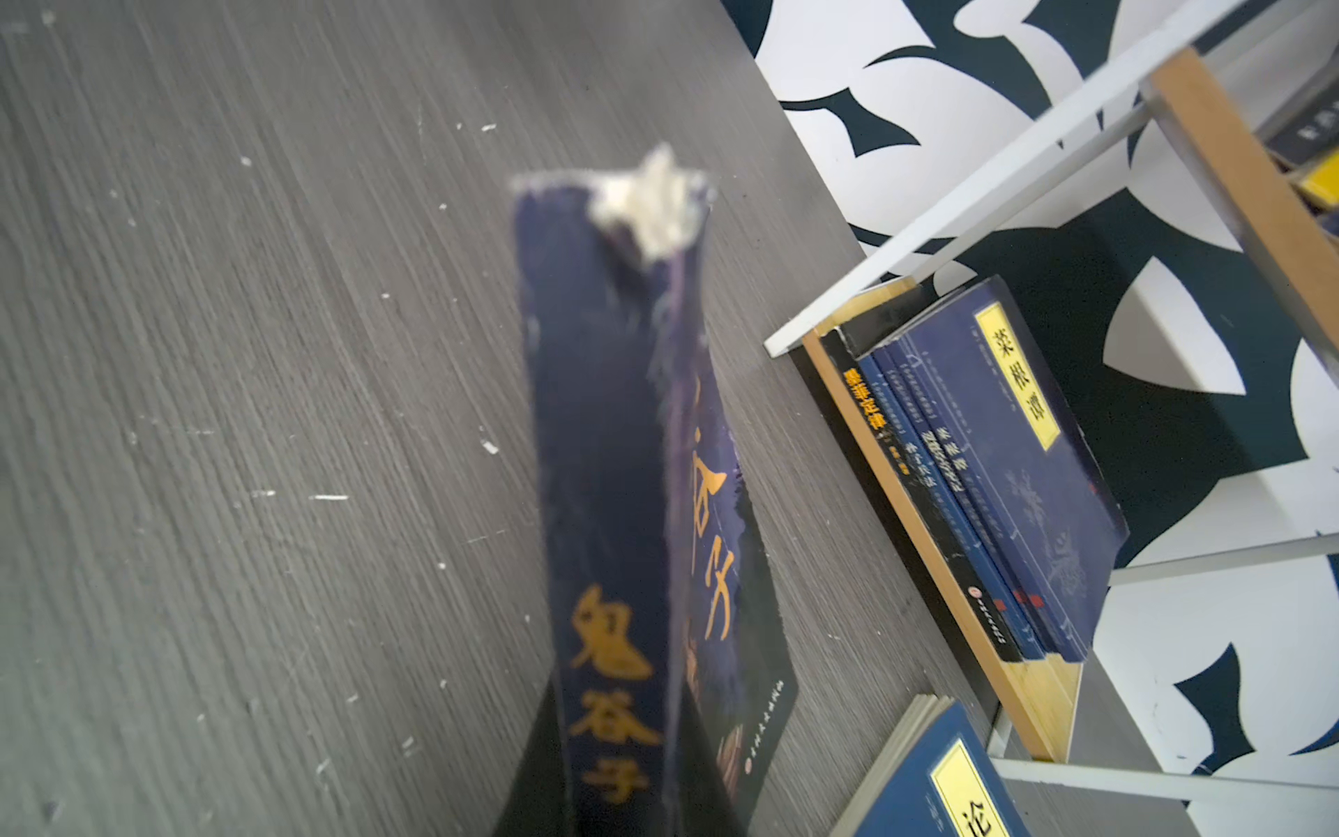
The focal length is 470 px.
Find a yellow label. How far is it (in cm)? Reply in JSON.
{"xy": [992, 318], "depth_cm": 30.6}
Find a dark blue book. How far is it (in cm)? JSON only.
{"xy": [969, 358], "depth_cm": 28.4}
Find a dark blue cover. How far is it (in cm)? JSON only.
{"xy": [997, 591], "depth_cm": 26.2}
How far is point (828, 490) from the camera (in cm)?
30.6
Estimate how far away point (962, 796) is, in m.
0.24
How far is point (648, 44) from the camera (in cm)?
39.6
